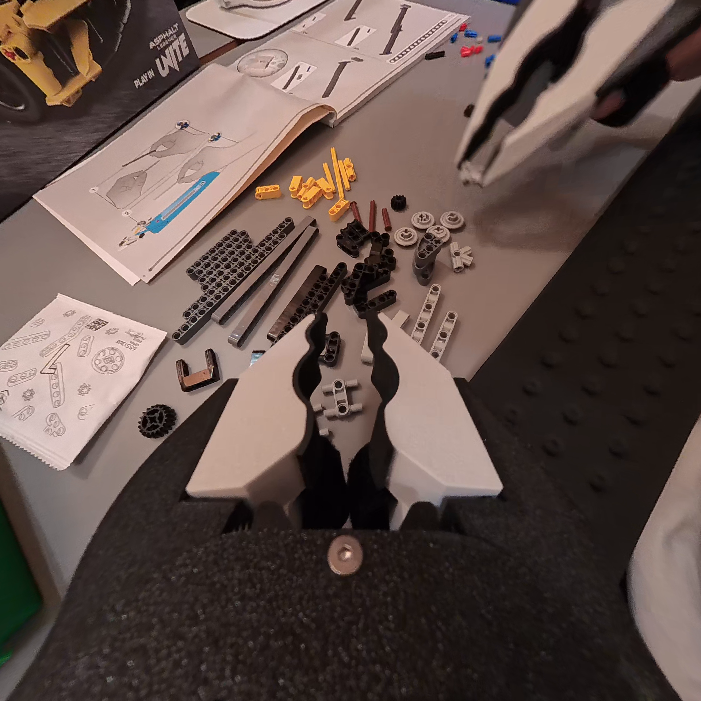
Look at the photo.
**Looking at this photo, what's the depth of the grey table at (379, 152)?
[a] 29 centimeters
[b] 6 centimeters
[c] 14 centimeters
[d] 3 centimeters**
a

**The spot at pixel (470, 27) — depth?
[a] 23 centimeters
[b] 107 centimeters
[c] 38 centimeters
[d] 64 centimeters**
c

**What is the depth value of the open instruction booklet at (182, 167)?
[a] 29 centimeters
[b] 13 centimeters**
a

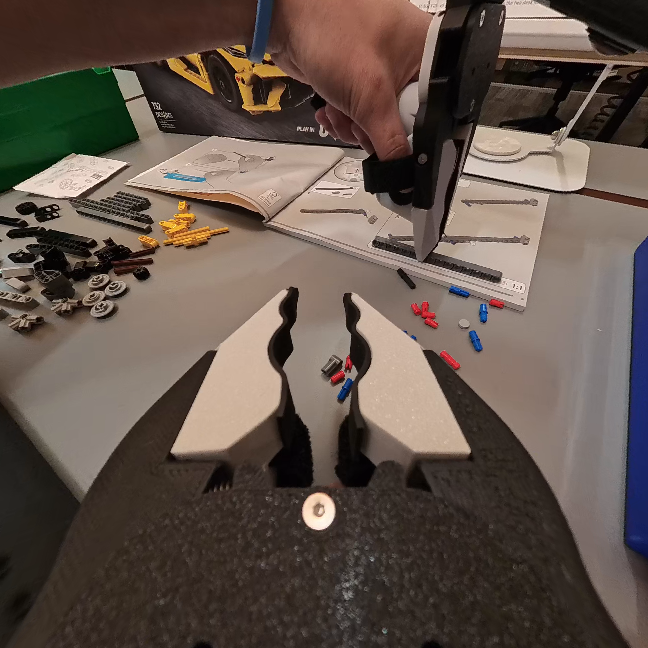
**Looking at this photo, what's the depth of the folded sheet at (73, 175)?
[a] 77 centimeters
[b] 39 centimeters**
b

**The grey table at (210, 316) — depth?
[a] 24 centimeters
[b] 13 centimeters
[c] 79 centimeters
[d] 43 centimeters**
a

**What is the depth value of the small grey connector at (331, 365)?
[a] 10 centimeters
[b] 19 centimeters**
b

